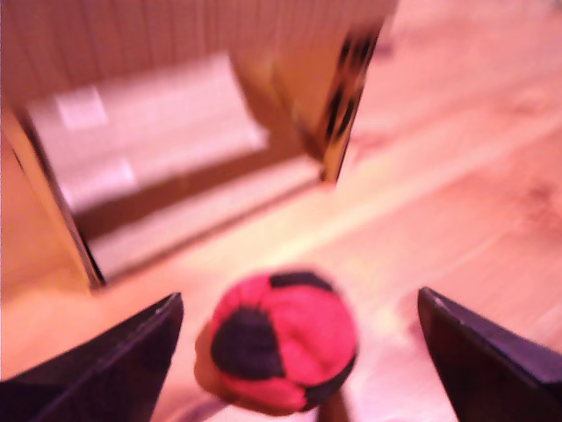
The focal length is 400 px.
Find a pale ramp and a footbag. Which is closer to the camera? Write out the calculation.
Pale ramp: at (150, 132), depth ≈ 21.2 cm
Footbag: at (279, 344), depth ≈ 14.7 cm
Compare the depths: 14.7 < 21.2
Answer: footbag
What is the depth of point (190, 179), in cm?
21.6
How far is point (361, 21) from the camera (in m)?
0.170
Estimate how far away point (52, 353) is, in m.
0.168
